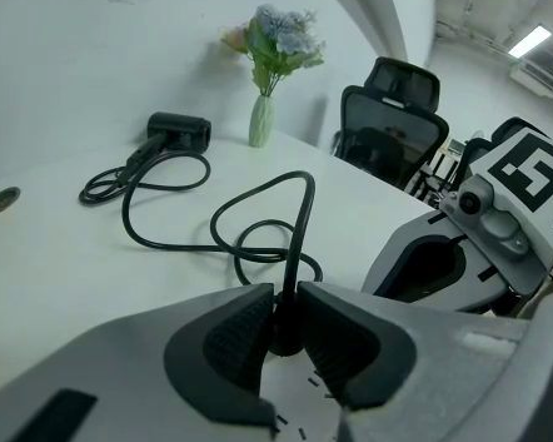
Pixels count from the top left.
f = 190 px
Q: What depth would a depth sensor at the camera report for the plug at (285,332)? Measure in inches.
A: 4.3 inches
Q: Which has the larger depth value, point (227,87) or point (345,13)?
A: Point (345,13)
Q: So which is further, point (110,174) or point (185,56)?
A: Point (185,56)
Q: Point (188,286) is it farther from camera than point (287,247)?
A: No
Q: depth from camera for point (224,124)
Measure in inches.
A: 19.8 inches
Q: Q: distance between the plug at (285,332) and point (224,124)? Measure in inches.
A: 21.6 inches
